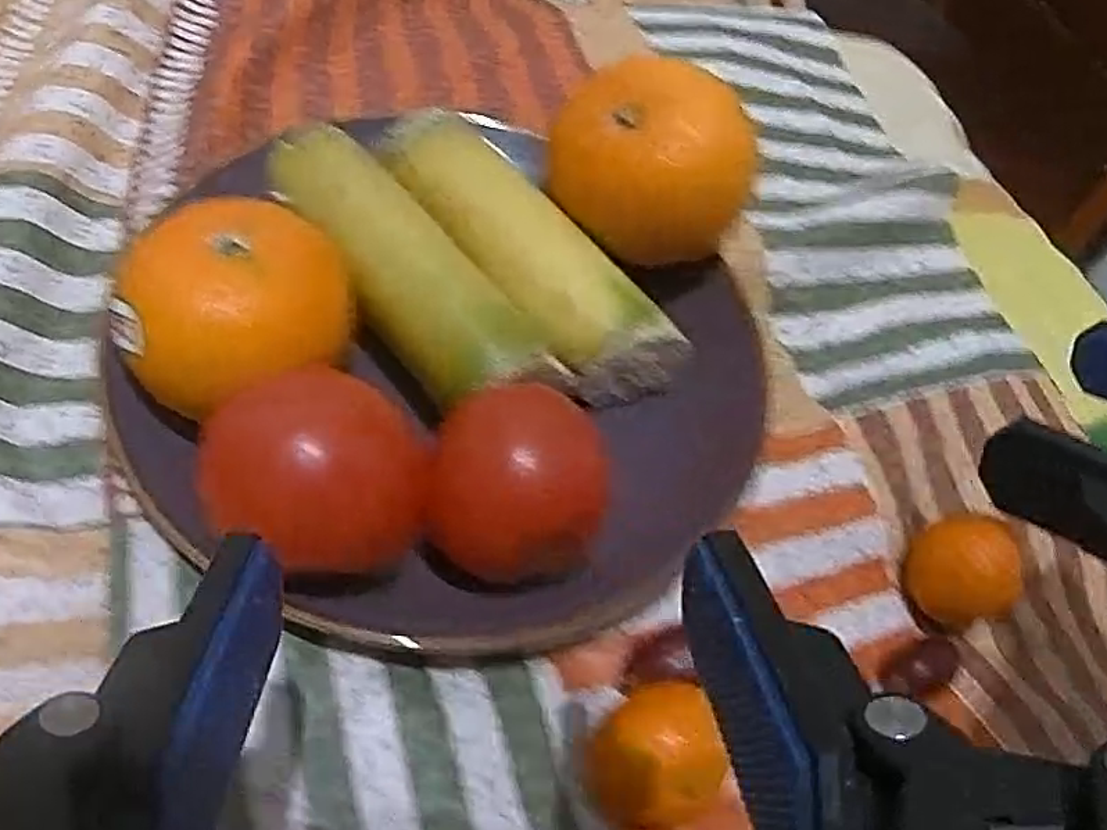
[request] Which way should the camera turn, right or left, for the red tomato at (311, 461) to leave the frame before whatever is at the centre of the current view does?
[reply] right
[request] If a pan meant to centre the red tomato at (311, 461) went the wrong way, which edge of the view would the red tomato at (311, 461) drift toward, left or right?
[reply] left
